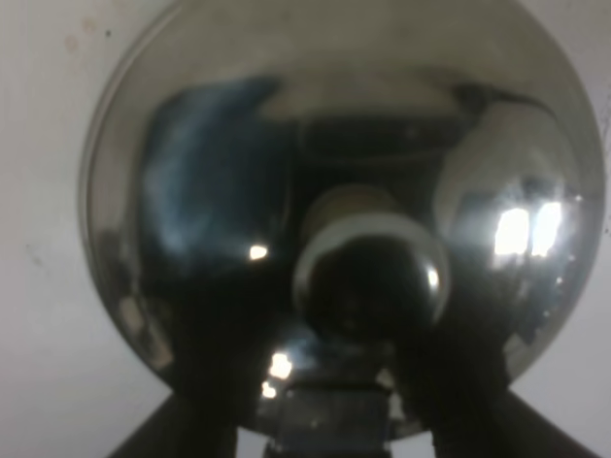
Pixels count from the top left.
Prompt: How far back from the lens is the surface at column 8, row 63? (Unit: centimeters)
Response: ~16.0 centimeters

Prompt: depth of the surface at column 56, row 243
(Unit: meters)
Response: ~0.177 meters

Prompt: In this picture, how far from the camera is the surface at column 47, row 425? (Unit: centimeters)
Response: ~19.8 centimeters

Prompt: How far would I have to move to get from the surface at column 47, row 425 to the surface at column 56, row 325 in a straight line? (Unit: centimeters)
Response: ~3.8 centimeters

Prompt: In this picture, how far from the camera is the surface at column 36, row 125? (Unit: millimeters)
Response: ~165 millimeters

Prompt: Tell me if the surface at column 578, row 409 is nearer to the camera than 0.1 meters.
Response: No

